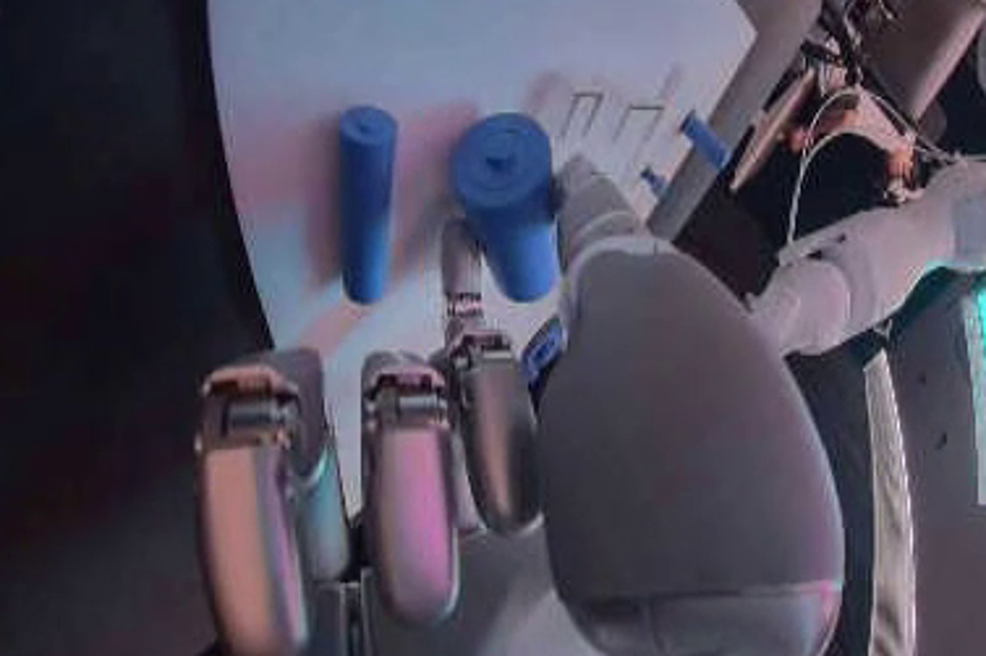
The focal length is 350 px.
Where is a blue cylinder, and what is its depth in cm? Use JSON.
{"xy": [367, 137], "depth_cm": 7.2}
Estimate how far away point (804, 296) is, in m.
0.312
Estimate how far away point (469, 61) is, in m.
0.095
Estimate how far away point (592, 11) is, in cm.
11.6
